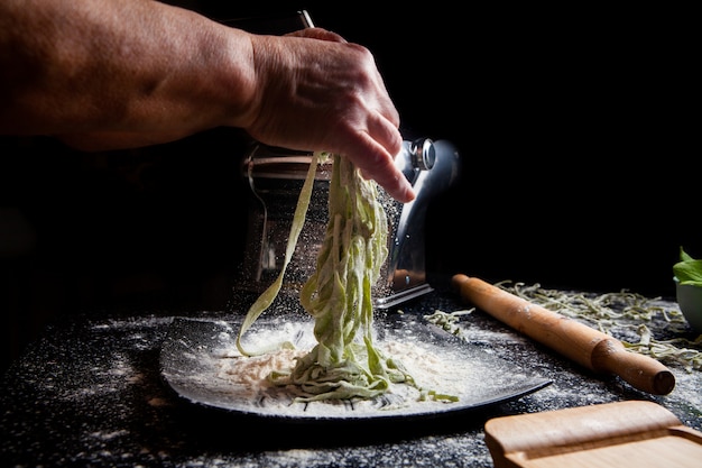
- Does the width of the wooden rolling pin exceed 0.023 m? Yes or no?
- Yes
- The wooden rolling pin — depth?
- The depth is 0.919 m.
